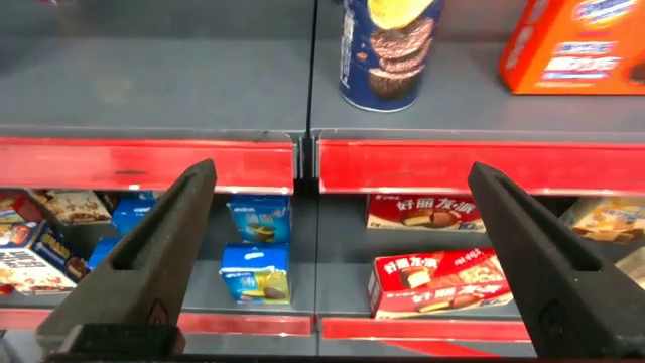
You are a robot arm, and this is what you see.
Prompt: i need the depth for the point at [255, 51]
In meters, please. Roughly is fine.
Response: 0.32 m

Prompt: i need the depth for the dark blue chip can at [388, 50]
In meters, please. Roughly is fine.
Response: 0.22 m

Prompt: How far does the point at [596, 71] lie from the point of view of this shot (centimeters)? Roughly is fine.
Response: 25 cm

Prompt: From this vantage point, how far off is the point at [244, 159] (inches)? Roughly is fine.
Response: 10 in

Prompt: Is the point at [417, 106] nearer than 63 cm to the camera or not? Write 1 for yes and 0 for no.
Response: 1

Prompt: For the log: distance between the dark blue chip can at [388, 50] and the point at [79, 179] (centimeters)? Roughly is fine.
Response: 26 cm

